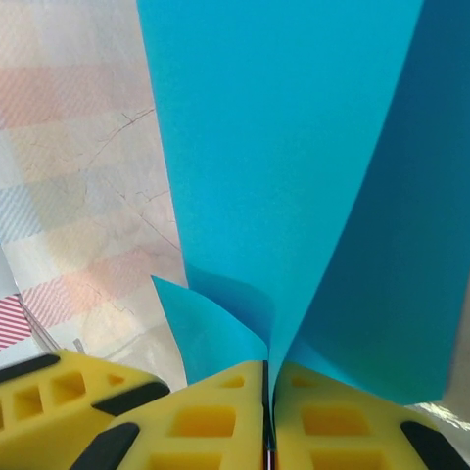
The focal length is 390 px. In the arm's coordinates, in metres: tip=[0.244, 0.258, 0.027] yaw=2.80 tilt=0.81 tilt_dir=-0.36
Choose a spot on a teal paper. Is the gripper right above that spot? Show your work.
Teal paper: pixel (276, 147)
Going straight down, the gripper lands at: (311, 349)
Gap right in the picture ≈ -0.013 m
Gap up in the picture ≈ 0.052 m
Picture right, in the arm's axes = (cos(yaw), sin(yaw)) = (cos(2.80), sin(2.80)) = (-0.942, 0.335)
Picture up, in the arm's axes = (-sin(yaw), cos(yaw)) = (-0.335, -0.942)
Move = gap right · picture right + gap up · picture up = -0.013 · (-0.942, 0.335) + 0.052 · (-0.335, -0.942) = (-0.005, -0.053) m
New position = tip + move = (0.244, 0.258) + (-0.005, -0.053) = (0.239, 0.205) m
Distance to move = √((-0.005)² + (-0.053)²) = 0.053 m
Lined up (within 0.02 m)? 0.053 ≥ 0.02, so no
